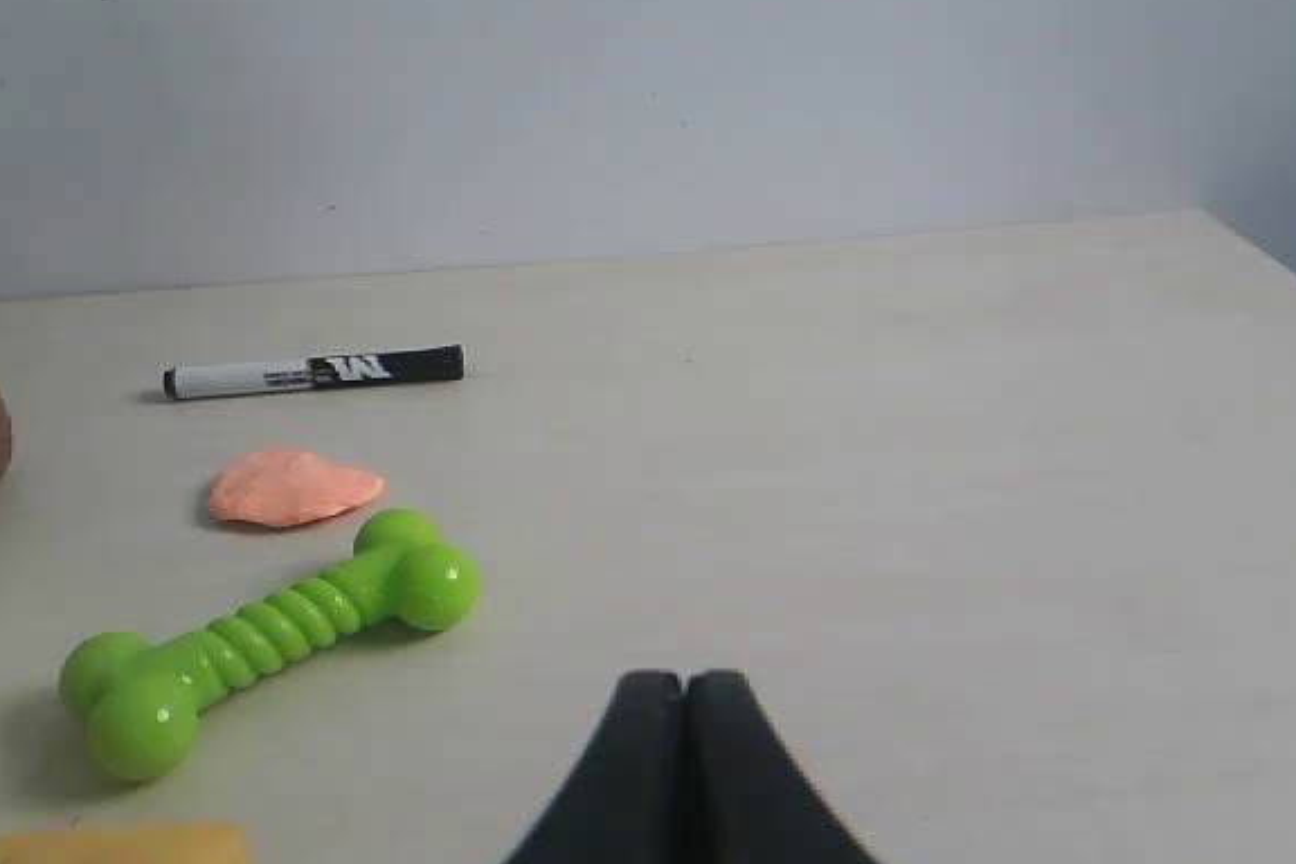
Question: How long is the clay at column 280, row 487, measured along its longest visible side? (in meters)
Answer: 0.071 m

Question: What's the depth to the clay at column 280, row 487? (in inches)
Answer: 18.6 in

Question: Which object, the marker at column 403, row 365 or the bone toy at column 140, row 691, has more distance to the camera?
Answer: the marker

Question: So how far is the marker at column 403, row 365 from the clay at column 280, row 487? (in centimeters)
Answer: 11.2 cm

